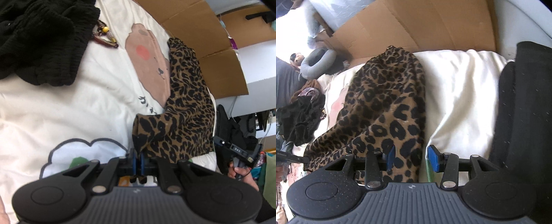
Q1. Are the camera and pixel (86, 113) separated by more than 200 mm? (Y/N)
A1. N

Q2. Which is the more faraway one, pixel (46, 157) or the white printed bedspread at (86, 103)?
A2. the white printed bedspread at (86, 103)

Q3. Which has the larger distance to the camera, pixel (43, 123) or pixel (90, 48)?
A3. pixel (90, 48)

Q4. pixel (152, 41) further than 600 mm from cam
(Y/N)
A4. N

